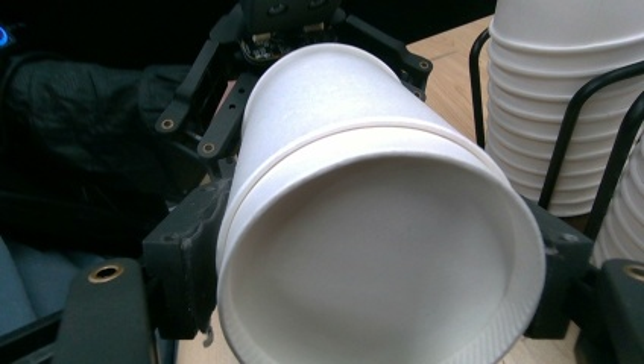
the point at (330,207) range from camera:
63 mm
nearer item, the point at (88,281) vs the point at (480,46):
the point at (88,281)
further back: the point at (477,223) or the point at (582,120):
the point at (582,120)
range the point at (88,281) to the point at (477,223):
75 mm
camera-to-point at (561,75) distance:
172 mm
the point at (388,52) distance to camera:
179 mm
